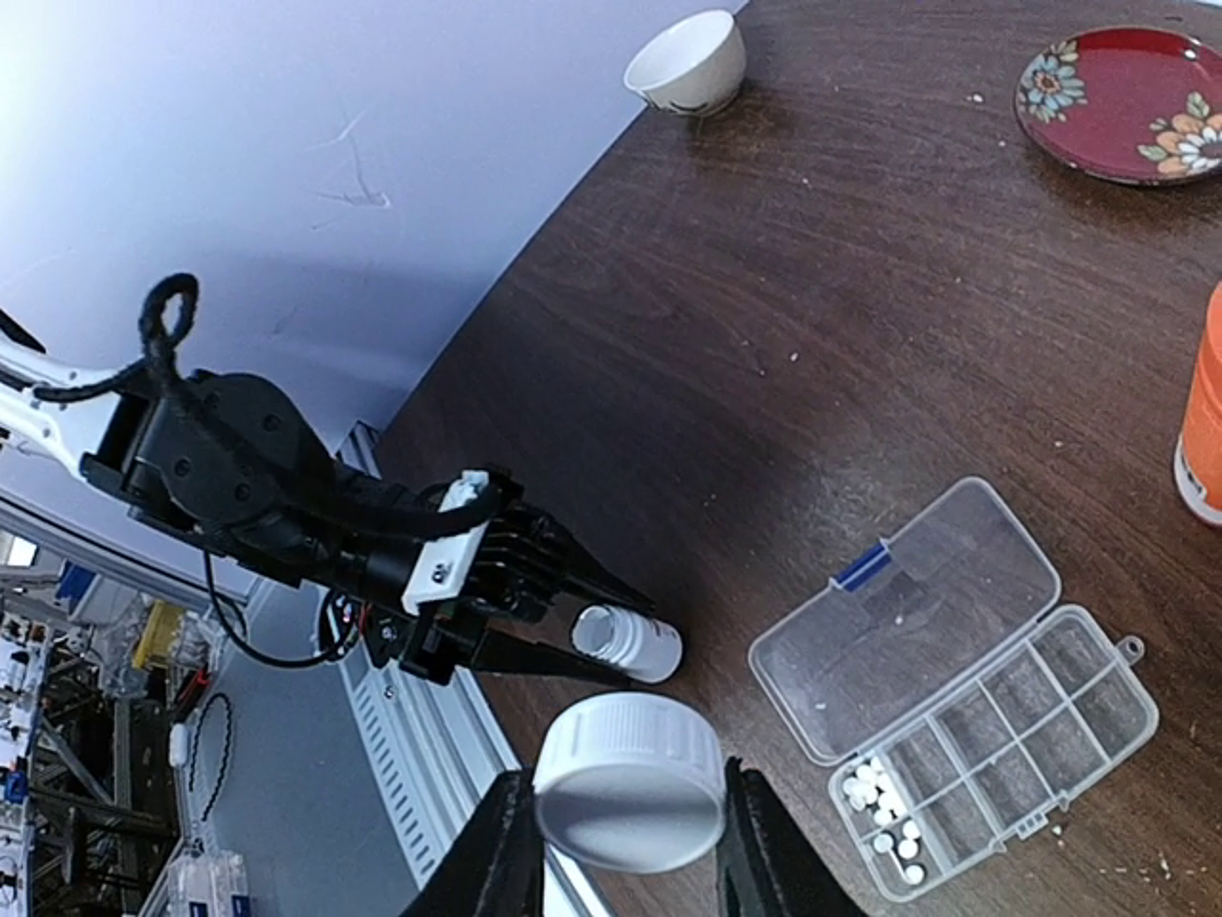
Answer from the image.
Accounting for perspective, the smaller of the white bowl located at (690,71) and the white cap located at (631,778) is the white cap.
In the image, the white bottle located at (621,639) is, relative to the pill organizer located at (940,667), on the left.
Horizontal move in the image needed to bring the pill organizer located at (940,667) to the white cap located at (631,778): left.
Toward the white bowl located at (690,71), the white cap located at (631,778) must move in the image in this vertical direction: up.
